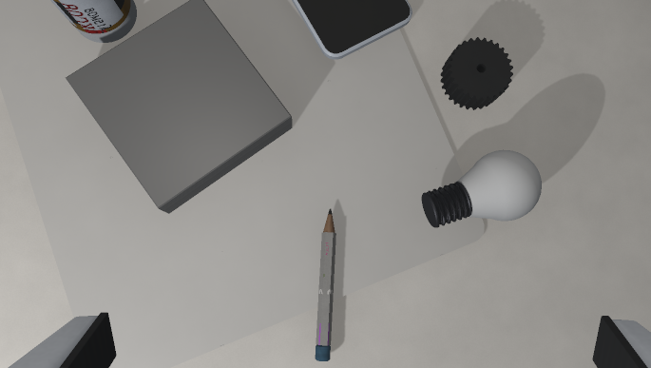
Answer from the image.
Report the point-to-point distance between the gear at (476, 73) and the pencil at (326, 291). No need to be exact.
19 centimeters
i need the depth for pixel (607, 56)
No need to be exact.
41 centimeters
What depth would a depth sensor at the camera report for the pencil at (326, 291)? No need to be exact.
36 centimeters
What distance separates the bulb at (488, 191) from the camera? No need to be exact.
34 centimeters
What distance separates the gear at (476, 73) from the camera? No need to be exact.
38 centimeters
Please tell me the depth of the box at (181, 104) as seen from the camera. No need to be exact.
35 centimeters
